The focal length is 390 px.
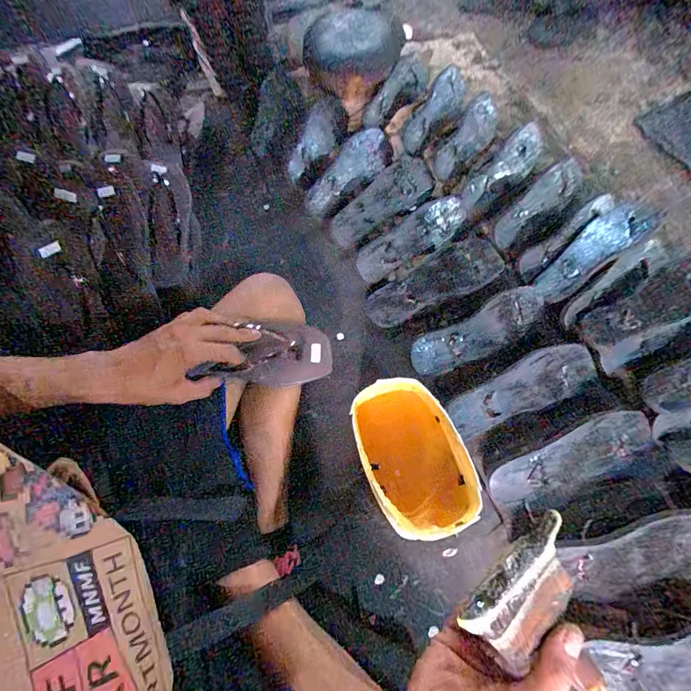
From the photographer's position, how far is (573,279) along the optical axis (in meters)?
0.641

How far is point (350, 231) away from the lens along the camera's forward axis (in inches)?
27.10

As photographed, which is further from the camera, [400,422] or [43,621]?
[400,422]

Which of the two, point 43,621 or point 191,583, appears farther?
point 191,583

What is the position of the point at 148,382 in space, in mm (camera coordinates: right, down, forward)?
(-209, 39, 412)

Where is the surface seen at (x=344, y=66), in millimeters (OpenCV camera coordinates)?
(-2, -617, 860)

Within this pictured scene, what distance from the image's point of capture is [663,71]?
90.6cm

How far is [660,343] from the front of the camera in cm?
59.6

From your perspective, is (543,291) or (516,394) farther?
(543,291)

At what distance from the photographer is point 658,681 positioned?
1.418 ft

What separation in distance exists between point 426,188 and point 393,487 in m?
0.552

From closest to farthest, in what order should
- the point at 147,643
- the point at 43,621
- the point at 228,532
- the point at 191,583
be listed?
the point at 43,621, the point at 147,643, the point at 191,583, the point at 228,532

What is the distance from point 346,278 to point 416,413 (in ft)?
0.893

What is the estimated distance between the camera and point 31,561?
0.260m

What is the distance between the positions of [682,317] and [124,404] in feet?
2.551

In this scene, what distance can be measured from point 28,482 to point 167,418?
156 millimetres

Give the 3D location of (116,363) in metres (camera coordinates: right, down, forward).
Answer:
(-0.235, 0.018, 0.400)

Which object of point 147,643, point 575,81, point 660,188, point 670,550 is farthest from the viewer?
point 575,81

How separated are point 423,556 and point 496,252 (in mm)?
500

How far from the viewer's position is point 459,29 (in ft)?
3.029

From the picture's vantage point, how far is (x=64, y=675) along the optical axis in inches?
9.58

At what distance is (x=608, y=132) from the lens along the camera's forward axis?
0.846 meters

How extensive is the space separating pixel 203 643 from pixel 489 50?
1206mm
